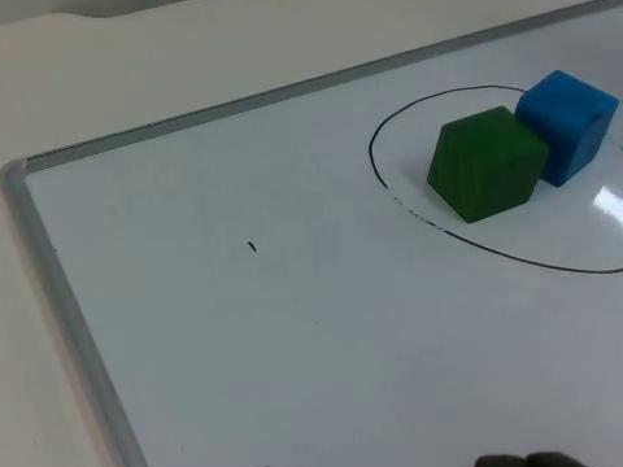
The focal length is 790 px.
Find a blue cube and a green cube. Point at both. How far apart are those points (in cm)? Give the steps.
Blue cube: pixel (563, 109), depth ≈ 53.0 cm
Green cube: pixel (488, 160), depth ≈ 50.1 cm
Difference across the image ≈ 7.0 cm
Depth difference = 53.0 - 50.1 = 2.9 cm
Total distance = sqrt(difference across the image^2 + depth difference^2) = sqrt(7.0^2 + 2.9^2) = 7.6 cm
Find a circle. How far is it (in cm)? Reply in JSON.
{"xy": [566, 231], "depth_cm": 53.2}
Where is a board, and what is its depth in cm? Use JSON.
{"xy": [306, 348], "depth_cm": 46.8}
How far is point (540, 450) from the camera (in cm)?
42.3
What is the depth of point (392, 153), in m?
0.588
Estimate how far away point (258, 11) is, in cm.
73.3
